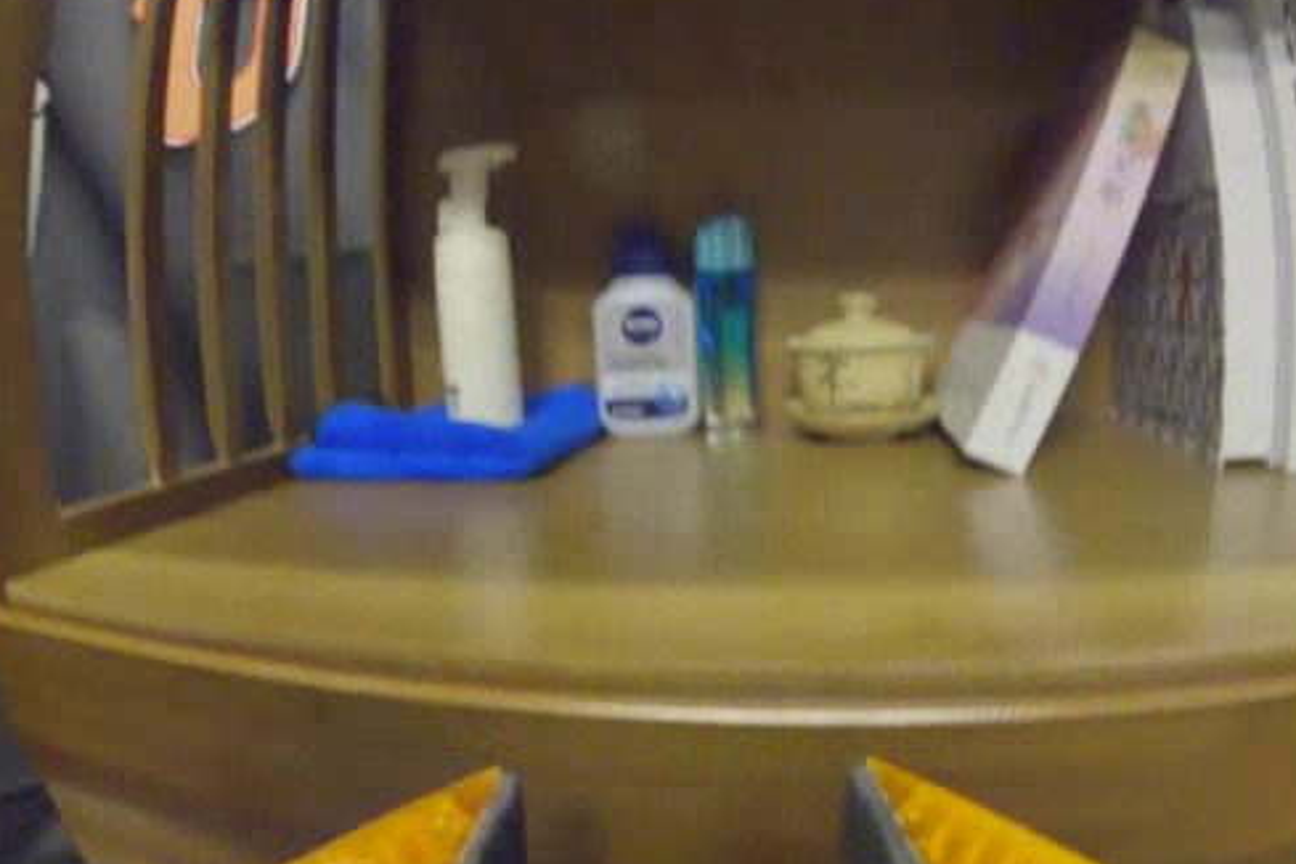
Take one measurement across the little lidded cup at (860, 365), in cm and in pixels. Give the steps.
Physical size ≈ 7.8 cm
Opposite edges: (788, 365), (934, 365)
Size in pixels = 934 - 788 = 146 px
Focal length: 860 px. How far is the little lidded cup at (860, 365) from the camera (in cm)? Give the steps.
Distance = focal length · physical size / size in pixels = 860 · 7.8 / 146 = 45.9 cm
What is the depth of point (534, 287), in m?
0.541
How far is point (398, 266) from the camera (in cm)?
54.3
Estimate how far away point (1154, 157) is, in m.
0.321
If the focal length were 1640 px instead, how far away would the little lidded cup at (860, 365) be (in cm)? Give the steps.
Distance = focal length · physical size / size in pixels = 1640 · 7.8 / 146 = 87.6 cm
